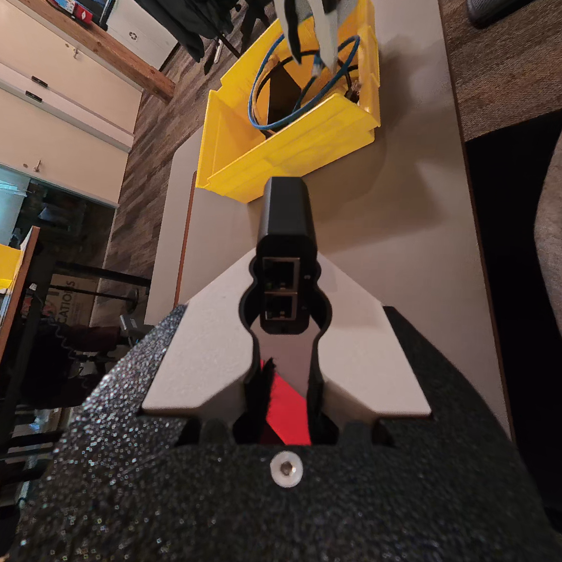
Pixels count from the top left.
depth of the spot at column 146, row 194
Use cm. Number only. 315.3
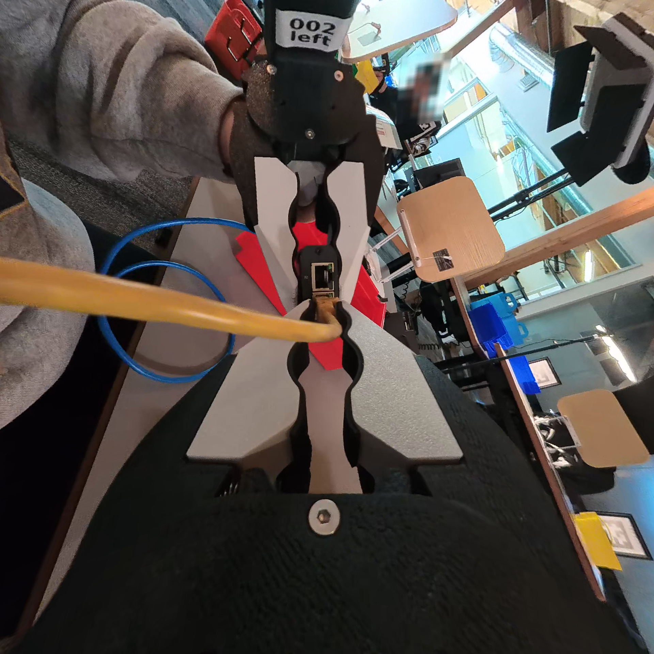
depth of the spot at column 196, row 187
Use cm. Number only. 42.8
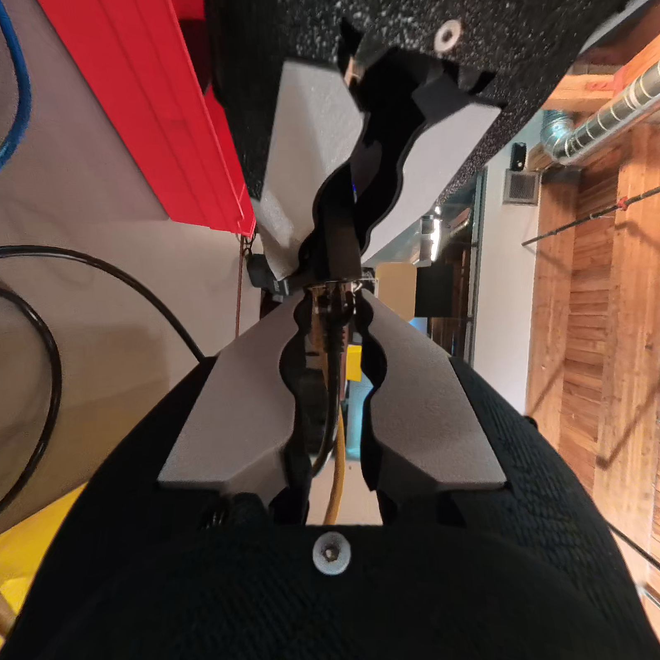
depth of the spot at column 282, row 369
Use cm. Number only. 9.3
